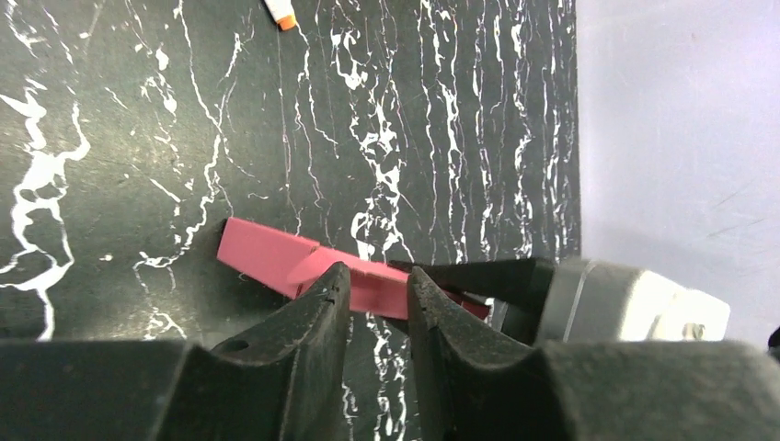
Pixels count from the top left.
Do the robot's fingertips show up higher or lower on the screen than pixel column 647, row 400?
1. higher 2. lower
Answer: 1.
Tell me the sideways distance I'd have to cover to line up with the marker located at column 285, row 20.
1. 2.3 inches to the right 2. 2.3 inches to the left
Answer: 2.
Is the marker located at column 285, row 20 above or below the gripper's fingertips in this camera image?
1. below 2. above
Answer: 2.
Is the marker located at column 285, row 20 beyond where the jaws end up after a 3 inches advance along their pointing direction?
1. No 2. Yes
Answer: 2.
